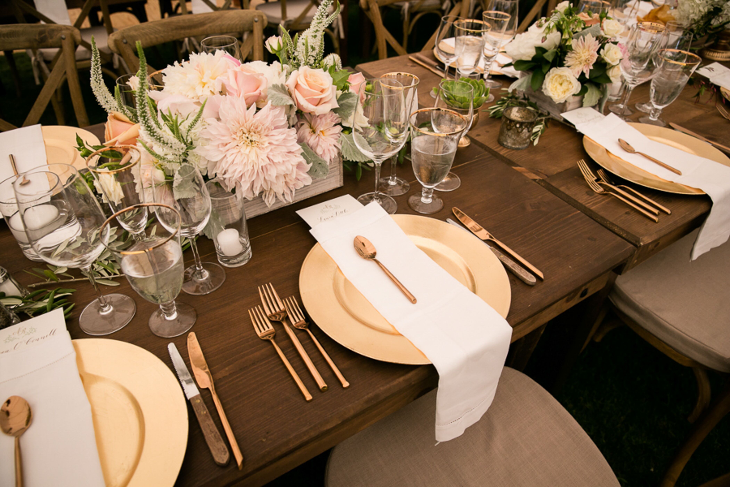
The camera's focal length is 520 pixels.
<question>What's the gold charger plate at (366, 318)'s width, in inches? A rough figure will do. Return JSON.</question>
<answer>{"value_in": 11}</answer>
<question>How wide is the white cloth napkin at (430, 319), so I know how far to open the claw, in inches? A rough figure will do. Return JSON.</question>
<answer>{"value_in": 4}</answer>
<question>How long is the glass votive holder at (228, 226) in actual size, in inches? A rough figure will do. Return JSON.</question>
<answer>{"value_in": 5}</answer>
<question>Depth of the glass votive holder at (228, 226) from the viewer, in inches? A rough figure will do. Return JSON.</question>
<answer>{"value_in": 32}</answer>
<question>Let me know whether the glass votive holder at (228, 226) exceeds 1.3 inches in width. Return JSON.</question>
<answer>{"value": true}</answer>
